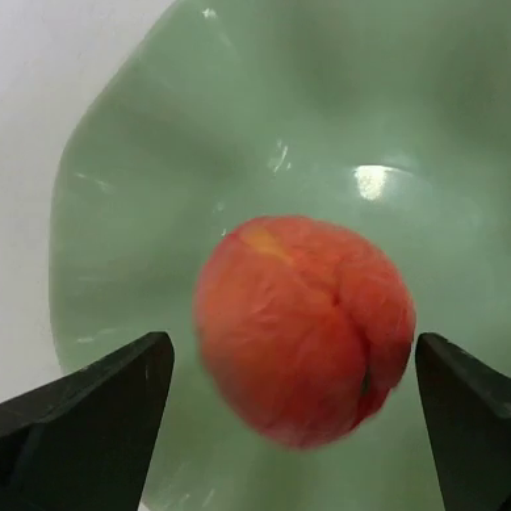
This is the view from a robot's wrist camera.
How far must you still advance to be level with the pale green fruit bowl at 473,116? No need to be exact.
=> 9 centimeters or so.
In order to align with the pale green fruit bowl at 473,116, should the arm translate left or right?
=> right
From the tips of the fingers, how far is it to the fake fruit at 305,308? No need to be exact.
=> That's about 3 centimeters.
